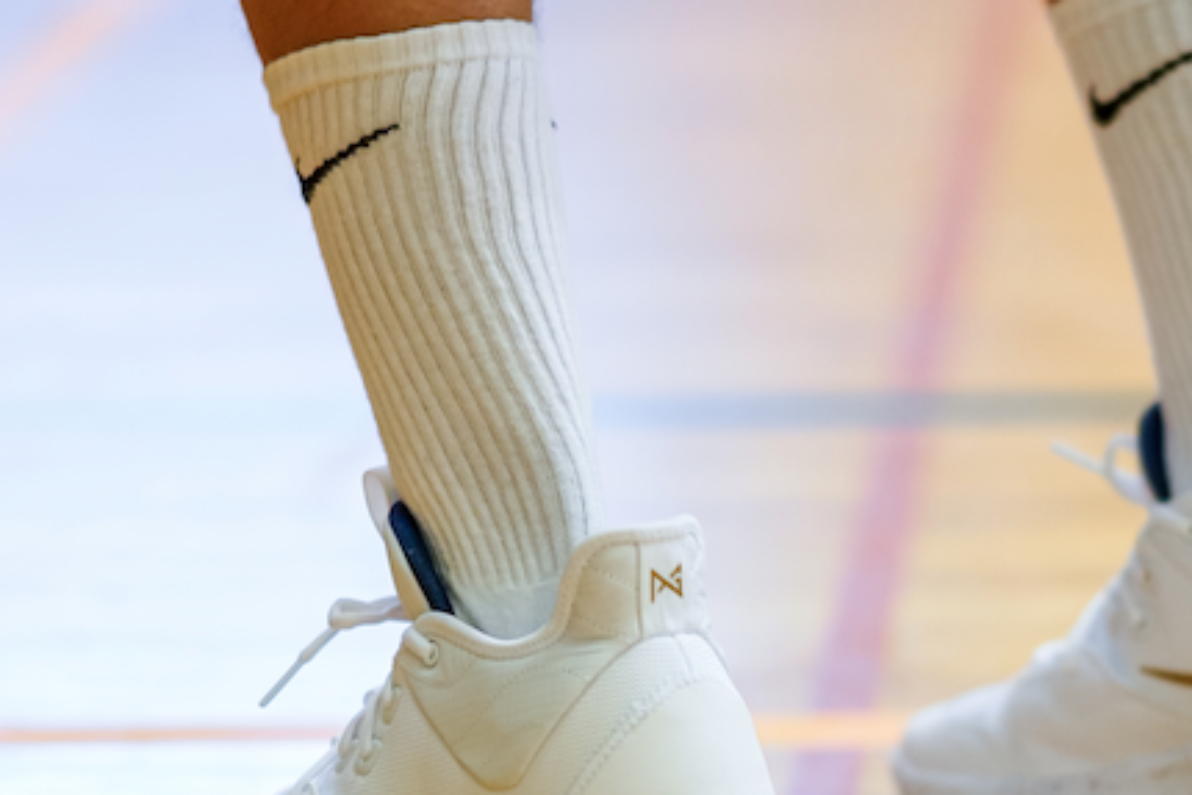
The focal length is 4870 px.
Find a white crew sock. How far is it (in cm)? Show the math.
Position in the image: (453, 289)
Edges: (397, 37), (528, 630)
Size in the image = √((528 - 397)² + (630 - 37)²) = 607 px
Real size ≈ 22.9 cm
Depth = focal length × real size / size in the image = 4870 × 22.9 / 607 = 183.7 cm
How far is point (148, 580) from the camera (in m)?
2.39
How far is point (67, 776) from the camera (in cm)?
215.9
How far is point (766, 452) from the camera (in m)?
2.54
